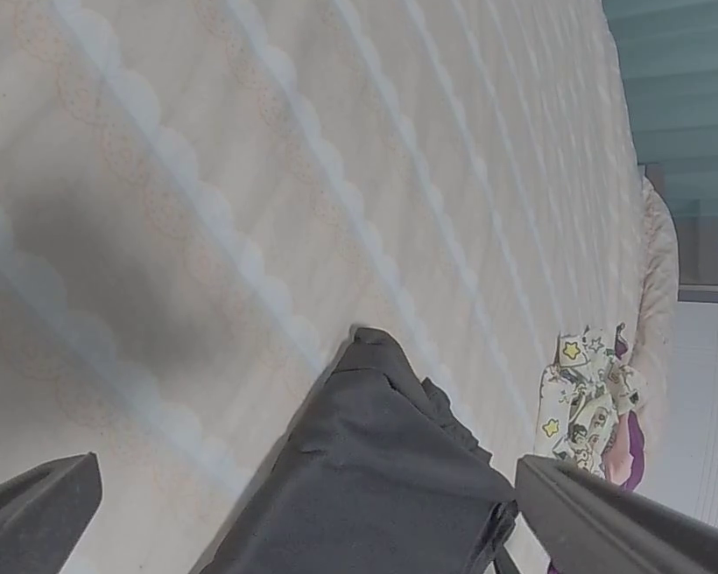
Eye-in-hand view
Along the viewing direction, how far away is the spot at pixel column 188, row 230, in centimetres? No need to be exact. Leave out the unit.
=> 18
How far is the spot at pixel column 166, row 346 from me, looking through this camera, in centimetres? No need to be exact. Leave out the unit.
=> 17
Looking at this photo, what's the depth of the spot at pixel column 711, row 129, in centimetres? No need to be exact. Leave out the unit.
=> 131
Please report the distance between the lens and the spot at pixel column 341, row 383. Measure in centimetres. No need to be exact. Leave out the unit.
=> 24
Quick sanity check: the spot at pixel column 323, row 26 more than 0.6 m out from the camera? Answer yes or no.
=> no
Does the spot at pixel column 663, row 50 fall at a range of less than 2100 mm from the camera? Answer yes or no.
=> yes
